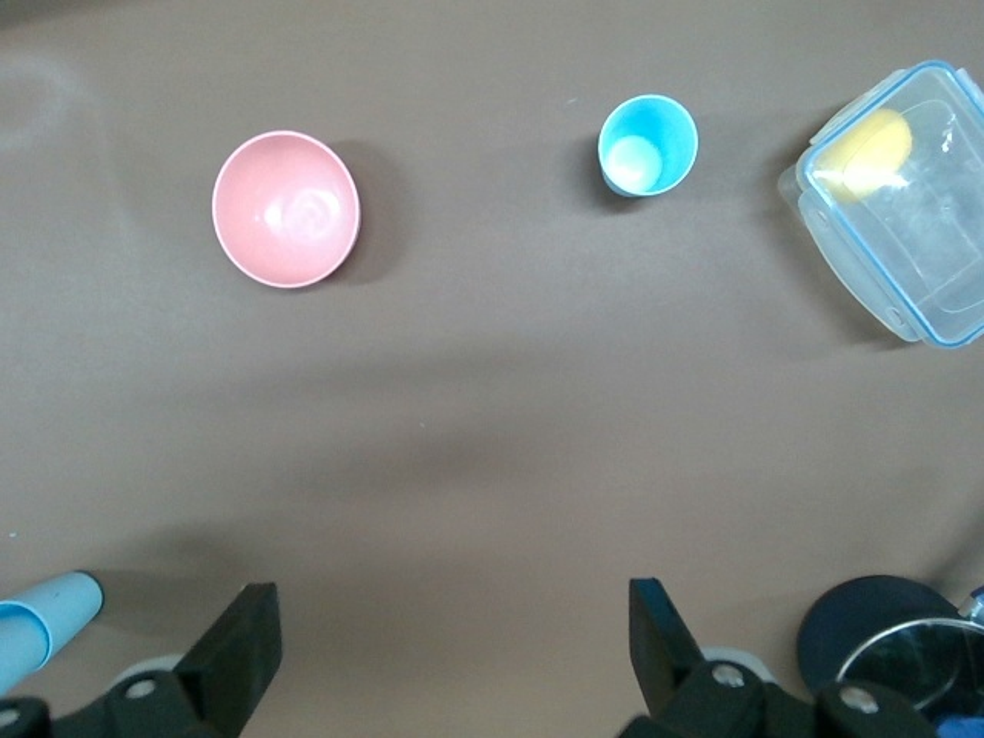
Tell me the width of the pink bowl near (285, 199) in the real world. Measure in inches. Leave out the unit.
5.2
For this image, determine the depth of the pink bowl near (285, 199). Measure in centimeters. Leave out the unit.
56.2
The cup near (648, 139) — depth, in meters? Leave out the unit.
0.528
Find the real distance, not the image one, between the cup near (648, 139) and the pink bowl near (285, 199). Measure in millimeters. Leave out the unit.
340
